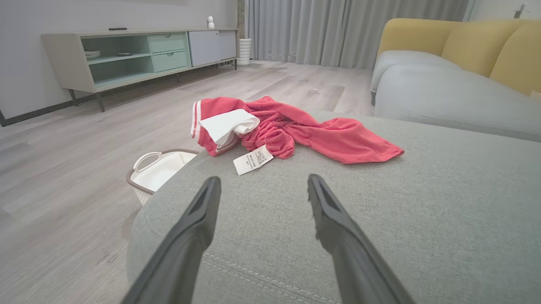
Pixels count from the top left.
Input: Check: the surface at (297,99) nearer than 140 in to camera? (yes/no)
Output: Yes
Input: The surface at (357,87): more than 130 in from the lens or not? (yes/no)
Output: No
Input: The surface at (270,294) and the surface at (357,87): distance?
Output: 102.0 in
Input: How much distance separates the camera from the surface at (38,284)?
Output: 19.7 in
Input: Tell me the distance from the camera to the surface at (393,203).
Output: 10.4 in
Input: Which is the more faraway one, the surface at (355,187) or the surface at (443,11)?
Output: The surface at (443,11)
